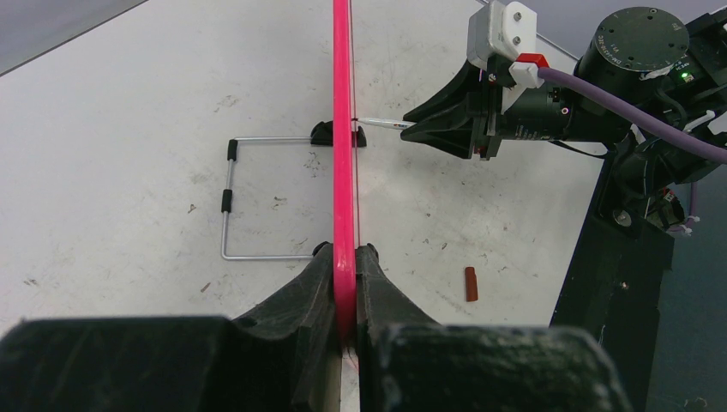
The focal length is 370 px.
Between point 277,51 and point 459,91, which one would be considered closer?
point 459,91

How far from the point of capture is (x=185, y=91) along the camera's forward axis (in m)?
0.476

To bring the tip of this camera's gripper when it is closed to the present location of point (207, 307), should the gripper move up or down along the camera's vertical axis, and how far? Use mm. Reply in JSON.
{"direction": "down", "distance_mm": 80}

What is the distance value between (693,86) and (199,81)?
0.521m

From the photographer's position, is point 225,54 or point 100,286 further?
point 225,54

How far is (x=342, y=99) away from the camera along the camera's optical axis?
0.392ft

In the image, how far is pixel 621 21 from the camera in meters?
0.259

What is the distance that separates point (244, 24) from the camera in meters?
0.551

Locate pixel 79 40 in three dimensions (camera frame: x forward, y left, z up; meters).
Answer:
(0.477, 0.368, 0.221)

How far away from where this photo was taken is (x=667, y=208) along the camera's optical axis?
564 millimetres

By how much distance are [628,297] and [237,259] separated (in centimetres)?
49.5

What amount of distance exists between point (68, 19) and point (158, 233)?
1.128ft

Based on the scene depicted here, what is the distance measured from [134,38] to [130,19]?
0.037 metres

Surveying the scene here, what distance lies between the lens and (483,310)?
432 millimetres

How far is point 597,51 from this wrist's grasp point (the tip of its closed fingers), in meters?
0.237

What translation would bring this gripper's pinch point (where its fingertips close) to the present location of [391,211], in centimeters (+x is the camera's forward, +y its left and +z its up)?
(31.3, -4.2, 1.6)

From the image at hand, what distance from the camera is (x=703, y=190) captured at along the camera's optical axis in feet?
1.996

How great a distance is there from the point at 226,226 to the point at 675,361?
56.8 centimetres

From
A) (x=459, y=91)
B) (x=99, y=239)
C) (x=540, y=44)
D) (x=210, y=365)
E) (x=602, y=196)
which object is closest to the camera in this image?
(x=210, y=365)

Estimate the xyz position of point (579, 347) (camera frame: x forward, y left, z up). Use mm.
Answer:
(34, -20, -12)

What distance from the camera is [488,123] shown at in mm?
313

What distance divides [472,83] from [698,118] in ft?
0.595

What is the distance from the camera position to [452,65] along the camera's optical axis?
0.609m

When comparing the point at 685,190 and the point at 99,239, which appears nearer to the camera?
the point at 99,239

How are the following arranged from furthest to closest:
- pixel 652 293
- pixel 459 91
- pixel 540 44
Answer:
pixel 540 44, pixel 652 293, pixel 459 91

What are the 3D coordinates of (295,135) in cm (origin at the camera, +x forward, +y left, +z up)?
(48.2, 8.6, 9.8)

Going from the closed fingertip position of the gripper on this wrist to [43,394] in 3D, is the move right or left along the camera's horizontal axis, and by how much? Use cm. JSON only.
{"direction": "left", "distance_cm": 2.1}
